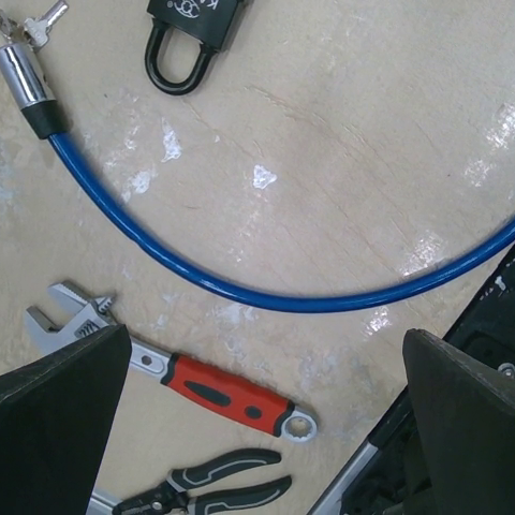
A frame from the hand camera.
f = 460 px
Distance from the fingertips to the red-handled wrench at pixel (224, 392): 240 mm.
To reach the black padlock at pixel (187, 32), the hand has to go left.
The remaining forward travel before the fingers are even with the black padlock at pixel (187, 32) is 216 mm.
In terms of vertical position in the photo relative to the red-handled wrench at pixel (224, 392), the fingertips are further up.
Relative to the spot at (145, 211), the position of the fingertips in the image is lower.
